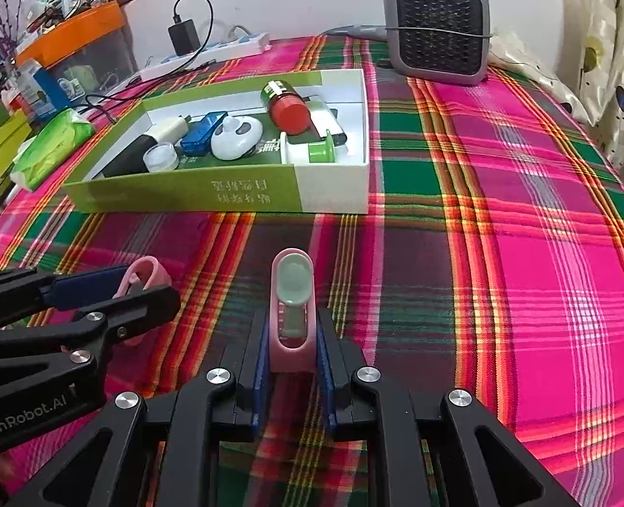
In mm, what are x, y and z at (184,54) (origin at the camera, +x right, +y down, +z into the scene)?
(-233, -374, 435)

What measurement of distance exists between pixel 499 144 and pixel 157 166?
10.99 inches

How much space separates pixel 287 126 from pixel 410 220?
12.1cm

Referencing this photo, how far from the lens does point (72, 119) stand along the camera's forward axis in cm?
29.2

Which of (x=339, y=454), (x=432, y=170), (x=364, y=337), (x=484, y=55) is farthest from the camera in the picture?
(x=484, y=55)

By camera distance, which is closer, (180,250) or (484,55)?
(180,250)

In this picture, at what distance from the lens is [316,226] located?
16.8 centimetres

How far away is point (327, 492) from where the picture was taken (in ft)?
0.289

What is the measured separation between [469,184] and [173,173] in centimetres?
18.7

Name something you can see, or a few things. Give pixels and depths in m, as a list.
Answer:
- green box (242, 195): 0.169 m

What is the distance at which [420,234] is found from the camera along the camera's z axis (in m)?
0.157

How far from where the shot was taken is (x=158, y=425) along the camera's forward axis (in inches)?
2.39

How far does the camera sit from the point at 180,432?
55mm

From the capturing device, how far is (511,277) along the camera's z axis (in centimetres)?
13.3

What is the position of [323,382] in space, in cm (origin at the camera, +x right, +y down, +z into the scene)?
(0.4, 3.9, 8.4)

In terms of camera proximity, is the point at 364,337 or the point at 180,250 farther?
the point at 180,250

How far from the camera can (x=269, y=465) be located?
0.317 ft

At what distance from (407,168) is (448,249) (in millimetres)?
69
